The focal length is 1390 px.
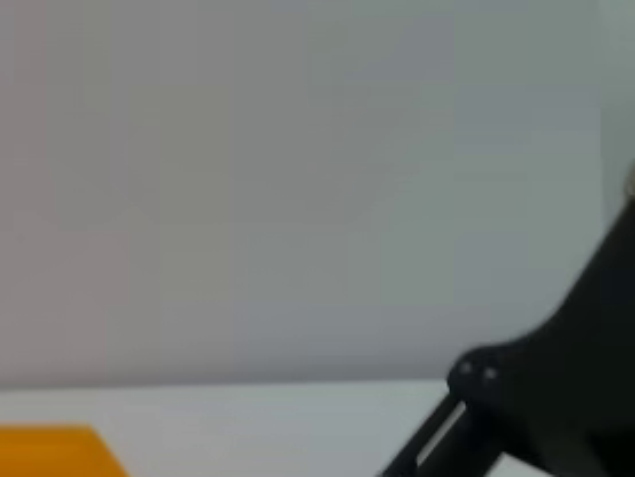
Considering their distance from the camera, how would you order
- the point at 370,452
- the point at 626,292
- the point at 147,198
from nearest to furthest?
1. the point at 626,292
2. the point at 370,452
3. the point at 147,198

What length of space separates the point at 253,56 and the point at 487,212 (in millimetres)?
155

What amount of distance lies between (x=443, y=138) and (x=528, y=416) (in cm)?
37.3

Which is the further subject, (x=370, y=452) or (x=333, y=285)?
(x=333, y=285)

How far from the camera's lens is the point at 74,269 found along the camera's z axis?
0.813m

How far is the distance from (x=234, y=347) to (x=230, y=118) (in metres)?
0.136

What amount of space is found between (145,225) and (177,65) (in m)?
0.095

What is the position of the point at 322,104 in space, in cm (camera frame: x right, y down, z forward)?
(0.2, -7.4, 76.6)

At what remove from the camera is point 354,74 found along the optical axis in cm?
75.9

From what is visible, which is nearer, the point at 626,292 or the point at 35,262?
the point at 626,292

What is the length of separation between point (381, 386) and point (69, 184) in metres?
0.208

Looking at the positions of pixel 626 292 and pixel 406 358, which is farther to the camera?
pixel 406 358

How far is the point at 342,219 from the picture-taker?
78.6 cm

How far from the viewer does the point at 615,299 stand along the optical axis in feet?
1.366

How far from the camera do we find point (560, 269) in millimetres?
780

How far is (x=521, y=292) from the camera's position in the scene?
2.581ft

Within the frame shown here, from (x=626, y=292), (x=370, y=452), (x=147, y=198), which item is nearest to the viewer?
(x=626, y=292)

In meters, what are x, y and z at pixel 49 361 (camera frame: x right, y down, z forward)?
(-0.154, 0.071, 0.832)

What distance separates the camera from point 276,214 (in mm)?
789

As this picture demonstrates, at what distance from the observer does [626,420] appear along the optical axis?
388mm

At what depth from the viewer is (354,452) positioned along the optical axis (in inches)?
27.78

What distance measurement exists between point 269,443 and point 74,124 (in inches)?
8.25

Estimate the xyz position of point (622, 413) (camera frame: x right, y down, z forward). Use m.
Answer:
(0.086, 0.050, 0.390)
